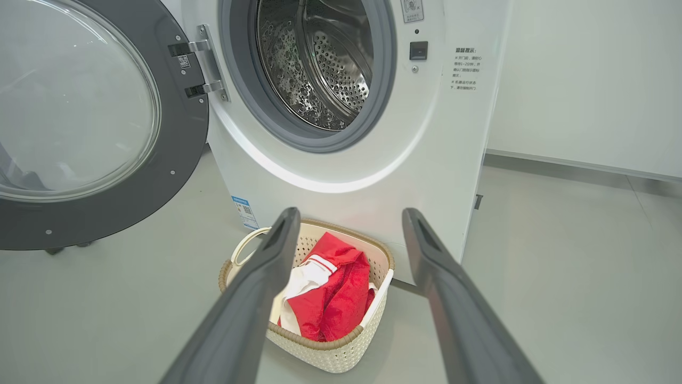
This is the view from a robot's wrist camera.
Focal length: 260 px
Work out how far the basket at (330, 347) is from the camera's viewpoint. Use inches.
About 15.2 inches.
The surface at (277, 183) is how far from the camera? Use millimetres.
About 590 millimetres.
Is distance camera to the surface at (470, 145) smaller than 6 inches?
No.
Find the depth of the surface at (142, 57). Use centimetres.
About 42.6 centimetres.
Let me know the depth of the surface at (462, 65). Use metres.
About 0.316 metres.
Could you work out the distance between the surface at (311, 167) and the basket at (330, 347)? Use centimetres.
About 33.3 centimetres.
